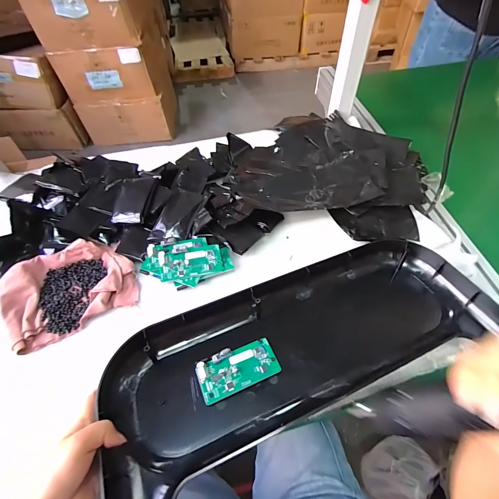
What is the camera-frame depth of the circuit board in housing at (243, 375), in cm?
36.2
